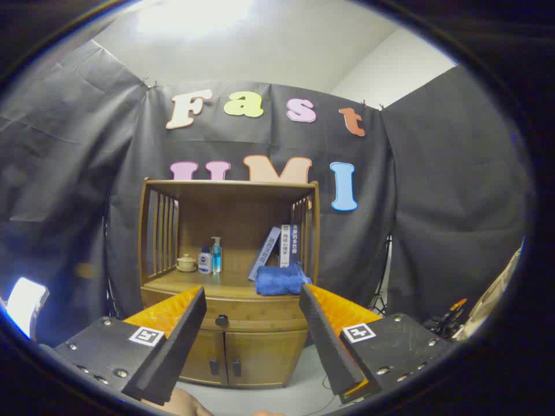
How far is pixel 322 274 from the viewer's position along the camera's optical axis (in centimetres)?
92.5

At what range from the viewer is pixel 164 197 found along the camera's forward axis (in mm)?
657

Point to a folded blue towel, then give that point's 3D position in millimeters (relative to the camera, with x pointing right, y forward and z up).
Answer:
(279, 279), at (11, 538, -250)

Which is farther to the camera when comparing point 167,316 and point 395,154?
point 395,154

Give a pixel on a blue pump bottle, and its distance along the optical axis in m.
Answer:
[217, 255], 0.764 m

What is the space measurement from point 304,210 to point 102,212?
0.955m

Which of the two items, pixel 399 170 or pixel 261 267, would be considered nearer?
pixel 261 267

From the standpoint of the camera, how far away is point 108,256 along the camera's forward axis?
62.7 cm

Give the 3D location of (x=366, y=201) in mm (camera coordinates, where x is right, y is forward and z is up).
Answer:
(527, 1028, 45)

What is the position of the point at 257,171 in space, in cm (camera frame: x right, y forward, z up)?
(-9.7, 93.4, 20.9)

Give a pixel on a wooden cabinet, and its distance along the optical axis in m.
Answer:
[229, 277], 0.710 m

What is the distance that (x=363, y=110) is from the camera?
118.8 cm

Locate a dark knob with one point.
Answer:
(221,320)

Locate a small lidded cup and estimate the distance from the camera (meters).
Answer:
(187, 262), 0.708 meters

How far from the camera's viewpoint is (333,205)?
0.991 m

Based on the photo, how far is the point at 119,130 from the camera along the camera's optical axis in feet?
2.243

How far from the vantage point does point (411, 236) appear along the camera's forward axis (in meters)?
0.927

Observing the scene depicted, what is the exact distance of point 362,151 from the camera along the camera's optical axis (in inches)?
43.04

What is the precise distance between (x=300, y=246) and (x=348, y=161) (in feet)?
2.250

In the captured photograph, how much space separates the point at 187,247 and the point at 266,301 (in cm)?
53.5

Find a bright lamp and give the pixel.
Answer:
(26, 303)

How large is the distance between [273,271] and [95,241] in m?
0.854

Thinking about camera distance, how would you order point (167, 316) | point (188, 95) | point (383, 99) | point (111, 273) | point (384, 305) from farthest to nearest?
point (383, 99)
point (384, 305)
point (188, 95)
point (111, 273)
point (167, 316)
